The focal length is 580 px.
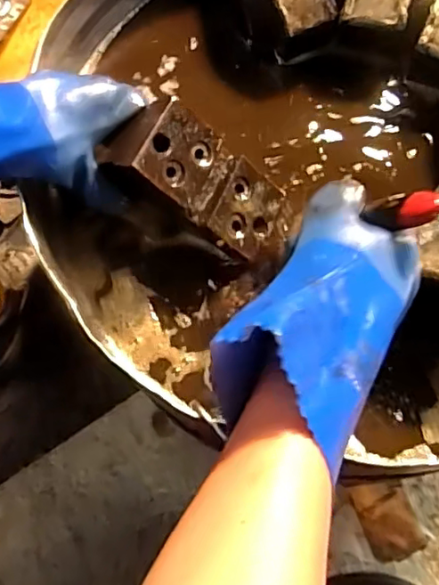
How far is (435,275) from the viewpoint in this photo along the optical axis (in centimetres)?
43.0

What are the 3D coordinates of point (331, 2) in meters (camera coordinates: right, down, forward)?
(0.109, -0.281, 0.518)

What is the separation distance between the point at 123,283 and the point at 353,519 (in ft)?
1.27

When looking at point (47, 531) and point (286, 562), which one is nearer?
point (286, 562)

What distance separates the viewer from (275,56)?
55.7 centimetres

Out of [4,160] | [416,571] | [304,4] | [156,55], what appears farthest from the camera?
[416,571]

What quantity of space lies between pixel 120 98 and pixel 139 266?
147 mm

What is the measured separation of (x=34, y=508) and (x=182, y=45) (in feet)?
1.84

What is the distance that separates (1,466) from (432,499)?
504 mm

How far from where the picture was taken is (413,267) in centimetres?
37.6

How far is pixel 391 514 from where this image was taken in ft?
1.80

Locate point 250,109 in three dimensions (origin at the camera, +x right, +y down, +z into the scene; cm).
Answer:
(3.1, -18.4, 55.7)

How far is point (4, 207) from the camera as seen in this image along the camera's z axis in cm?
83.0

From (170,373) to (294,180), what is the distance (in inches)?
7.97

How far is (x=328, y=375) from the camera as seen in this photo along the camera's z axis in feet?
0.97

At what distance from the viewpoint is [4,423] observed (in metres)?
0.77

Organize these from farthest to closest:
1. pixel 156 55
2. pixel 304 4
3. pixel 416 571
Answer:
pixel 416 571
pixel 156 55
pixel 304 4

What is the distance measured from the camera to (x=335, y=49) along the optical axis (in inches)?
21.79

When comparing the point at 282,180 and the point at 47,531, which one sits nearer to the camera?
the point at 282,180

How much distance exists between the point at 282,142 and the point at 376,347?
27.1 cm

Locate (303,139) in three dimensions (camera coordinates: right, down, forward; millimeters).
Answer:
(80, -147, 533)

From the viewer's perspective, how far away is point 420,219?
34.9 centimetres
